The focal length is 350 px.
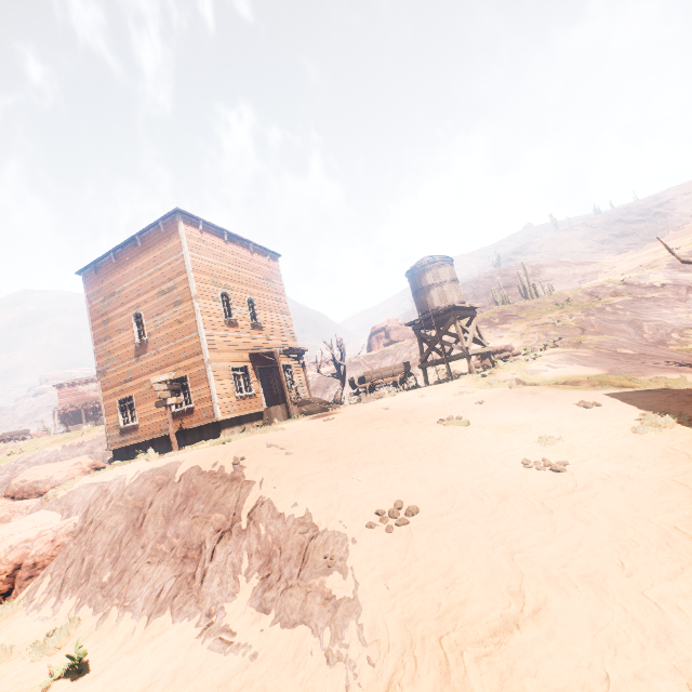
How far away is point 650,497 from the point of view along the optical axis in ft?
15.8

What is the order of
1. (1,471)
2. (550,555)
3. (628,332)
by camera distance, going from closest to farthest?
(550,555), (628,332), (1,471)

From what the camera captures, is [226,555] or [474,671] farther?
[226,555]

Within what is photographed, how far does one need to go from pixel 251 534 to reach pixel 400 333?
46.0 metres

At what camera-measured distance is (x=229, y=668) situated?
4.15 metres

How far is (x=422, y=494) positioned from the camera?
5953 millimetres

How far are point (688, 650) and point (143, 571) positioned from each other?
7.87 metres

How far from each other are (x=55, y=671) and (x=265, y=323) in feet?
54.4

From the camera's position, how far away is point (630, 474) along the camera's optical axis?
552cm

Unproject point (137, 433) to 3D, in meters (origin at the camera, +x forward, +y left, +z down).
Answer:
(17.56, 10.56, 4.42)

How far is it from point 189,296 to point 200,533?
482 inches

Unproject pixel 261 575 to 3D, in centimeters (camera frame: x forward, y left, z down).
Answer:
(525, 129, 349)

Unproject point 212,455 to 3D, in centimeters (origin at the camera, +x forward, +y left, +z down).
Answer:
(884, 341, 280)

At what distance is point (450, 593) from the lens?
375 centimetres

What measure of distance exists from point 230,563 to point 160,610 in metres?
1.31

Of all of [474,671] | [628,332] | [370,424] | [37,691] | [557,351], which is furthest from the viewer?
[628,332]

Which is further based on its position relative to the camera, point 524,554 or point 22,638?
point 22,638

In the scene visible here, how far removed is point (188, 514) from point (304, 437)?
12.2 feet

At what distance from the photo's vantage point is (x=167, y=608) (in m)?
5.57

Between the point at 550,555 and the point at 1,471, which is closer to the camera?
the point at 550,555

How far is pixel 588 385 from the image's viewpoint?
12.5 m

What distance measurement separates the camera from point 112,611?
6.12m

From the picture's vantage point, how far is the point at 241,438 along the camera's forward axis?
1146 centimetres
